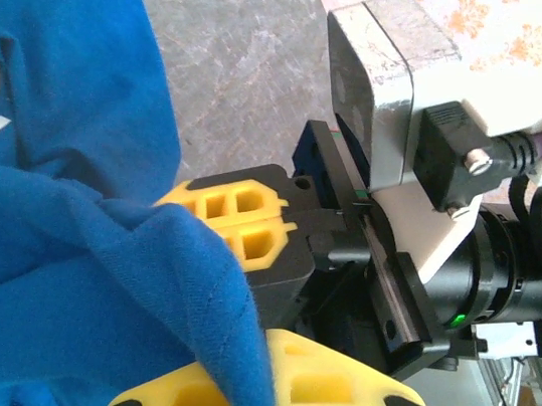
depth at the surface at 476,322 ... 17 centimeters
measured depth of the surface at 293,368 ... 7 centimeters
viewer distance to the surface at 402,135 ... 11 centimeters
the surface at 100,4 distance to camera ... 30 centimeters
